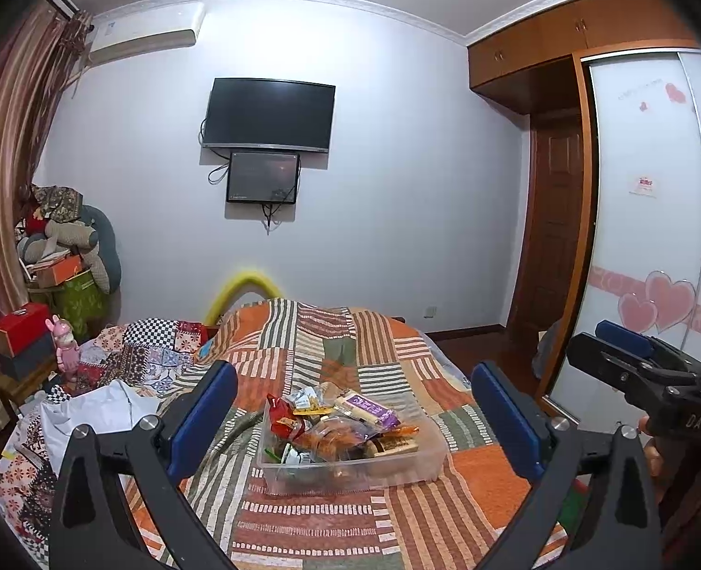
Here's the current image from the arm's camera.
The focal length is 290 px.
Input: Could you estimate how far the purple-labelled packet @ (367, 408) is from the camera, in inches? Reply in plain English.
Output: From where the picture was taken, the purple-labelled packet @ (367, 408) is about 15.4 in away.
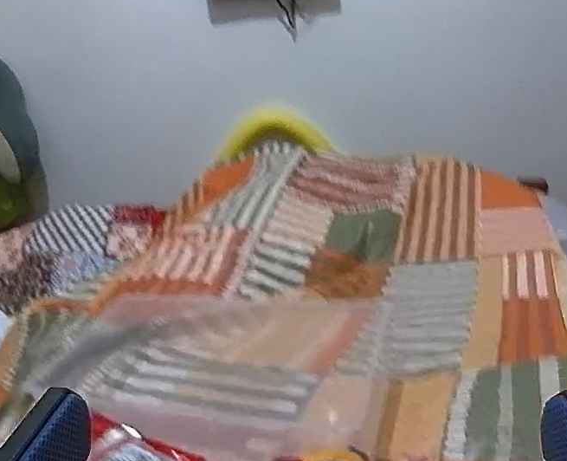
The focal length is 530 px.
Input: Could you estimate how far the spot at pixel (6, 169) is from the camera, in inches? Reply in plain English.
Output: From where the picture was taken, the spot at pixel (6, 169) is about 66.5 in away.
